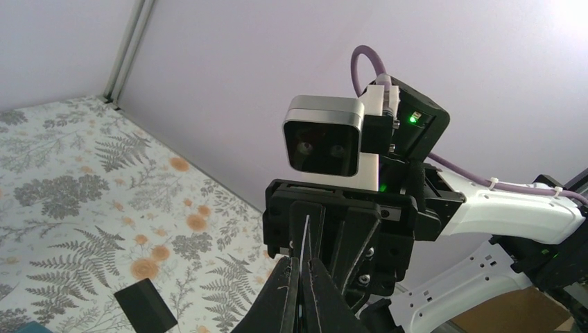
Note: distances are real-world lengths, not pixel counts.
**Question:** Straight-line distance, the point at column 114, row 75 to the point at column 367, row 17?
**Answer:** 0.621 m.

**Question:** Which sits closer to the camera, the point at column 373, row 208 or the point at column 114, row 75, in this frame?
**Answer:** The point at column 373, row 208.

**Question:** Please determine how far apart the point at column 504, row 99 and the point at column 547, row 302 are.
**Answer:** 0.542 m.

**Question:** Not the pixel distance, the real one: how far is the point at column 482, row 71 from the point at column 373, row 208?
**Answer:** 0.574 m.

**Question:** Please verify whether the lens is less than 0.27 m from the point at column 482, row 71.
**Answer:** No.

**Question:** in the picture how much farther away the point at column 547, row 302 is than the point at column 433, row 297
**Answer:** 0.296 m.

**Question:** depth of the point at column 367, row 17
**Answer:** 0.605 m.

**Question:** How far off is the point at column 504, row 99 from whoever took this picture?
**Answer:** 0.603 m.

